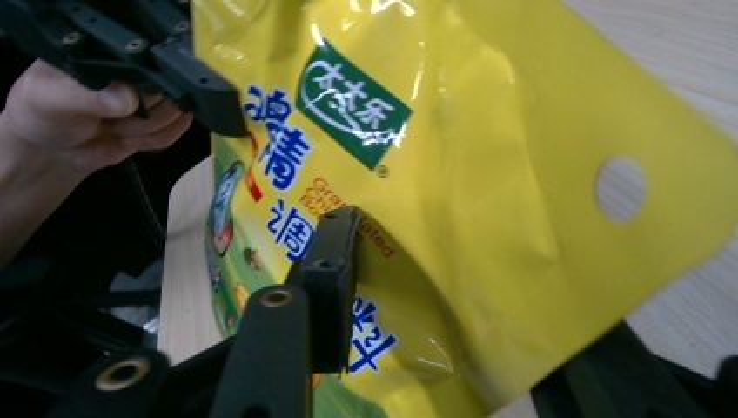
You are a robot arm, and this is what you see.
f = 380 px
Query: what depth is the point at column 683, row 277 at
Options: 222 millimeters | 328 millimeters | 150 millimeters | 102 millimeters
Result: 150 millimeters
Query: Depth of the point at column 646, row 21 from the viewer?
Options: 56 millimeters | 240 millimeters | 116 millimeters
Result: 240 millimeters
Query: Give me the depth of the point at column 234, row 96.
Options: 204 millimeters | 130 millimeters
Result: 130 millimeters
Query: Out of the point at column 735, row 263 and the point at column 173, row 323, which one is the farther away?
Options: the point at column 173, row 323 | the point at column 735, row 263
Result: the point at column 173, row 323
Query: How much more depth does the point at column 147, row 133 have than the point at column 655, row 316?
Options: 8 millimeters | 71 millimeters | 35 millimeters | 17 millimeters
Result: 71 millimeters
